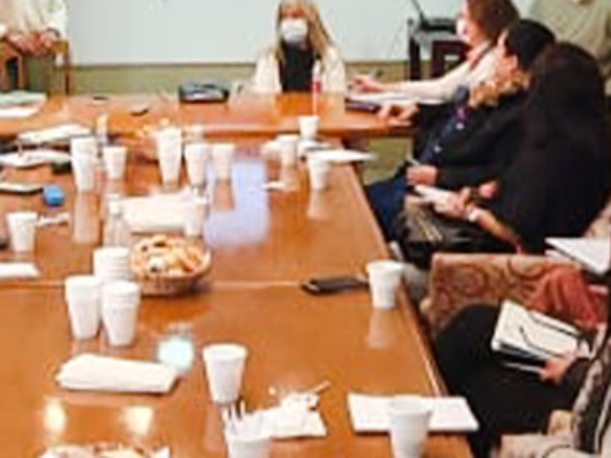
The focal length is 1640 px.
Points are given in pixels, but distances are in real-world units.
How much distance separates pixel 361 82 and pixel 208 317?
397 cm

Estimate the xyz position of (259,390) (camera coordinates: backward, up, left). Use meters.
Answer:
(-2.81, -0.28, 0.08)

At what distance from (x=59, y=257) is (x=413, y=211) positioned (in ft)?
5.85

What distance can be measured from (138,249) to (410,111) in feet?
9.64

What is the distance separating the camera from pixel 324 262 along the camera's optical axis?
3939mm

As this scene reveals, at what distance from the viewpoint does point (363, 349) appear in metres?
3.09

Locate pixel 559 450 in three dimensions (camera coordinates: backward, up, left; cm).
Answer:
(-278, -38, -43)

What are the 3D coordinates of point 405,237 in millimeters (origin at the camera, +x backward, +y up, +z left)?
(-5388, -31, -322)

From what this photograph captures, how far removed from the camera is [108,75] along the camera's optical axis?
975cm

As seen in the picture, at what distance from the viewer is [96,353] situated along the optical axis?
306cm

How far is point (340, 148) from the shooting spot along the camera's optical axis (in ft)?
19.1

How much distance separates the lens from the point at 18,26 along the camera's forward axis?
7.86 metres

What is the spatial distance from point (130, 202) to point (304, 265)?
0.93 metres

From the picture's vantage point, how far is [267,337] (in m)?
3.18

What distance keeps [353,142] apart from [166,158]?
6.88 feet

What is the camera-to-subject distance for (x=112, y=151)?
504 centimetres

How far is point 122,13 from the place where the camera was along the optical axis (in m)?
9.72
